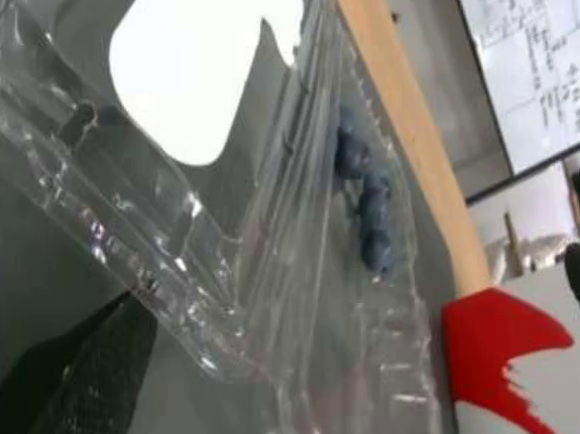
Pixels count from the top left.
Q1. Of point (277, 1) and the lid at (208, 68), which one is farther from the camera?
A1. Point (277, 1).

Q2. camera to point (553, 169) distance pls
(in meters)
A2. About 2.863 m.

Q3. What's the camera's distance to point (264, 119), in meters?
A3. About 0.229 m.

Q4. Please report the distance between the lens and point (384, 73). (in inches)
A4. About 20.0 in.

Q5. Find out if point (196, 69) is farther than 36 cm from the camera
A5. No.

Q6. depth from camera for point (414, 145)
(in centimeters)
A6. About 54.9 cm.

